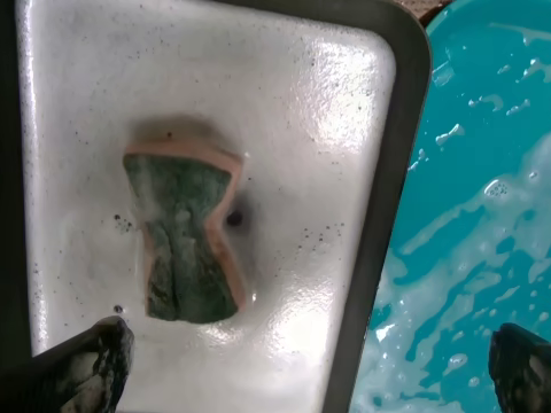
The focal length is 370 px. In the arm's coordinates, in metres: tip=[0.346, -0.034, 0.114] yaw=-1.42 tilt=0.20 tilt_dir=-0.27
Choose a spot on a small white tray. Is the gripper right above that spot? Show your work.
Small white tray: pixel (321, 104)
Going straight down, the gripper lands at: (293, 214)
Gap right in the image ≈ 0.014 m
Gap up in the image ≈ 0.057 m
Image right, in the arm's axes = (cos(yaw), sin(yaw)) = (cos(-1.42), sin(-1.42)) = (0.150, -0.989)
Image up, in the arm's axes = (-sin(yaw), cos(yaw)) = (0.989, 0.150)
Move = gap right · image right + gap up · image up = 0.014 · (0.150, -0.989) + 0.057 · (0.989, 0.150) = (0.058, -0.005) m
Target = tip + move = (0.346, -0.034) + (0.058, -0.005) = (0.404, -0.039) m
Distance to move = √(0.058² + (-0.005)²) = 0.058 m
Lined up (within 0.02 m)? 0.058 ≥ 0.02, so no
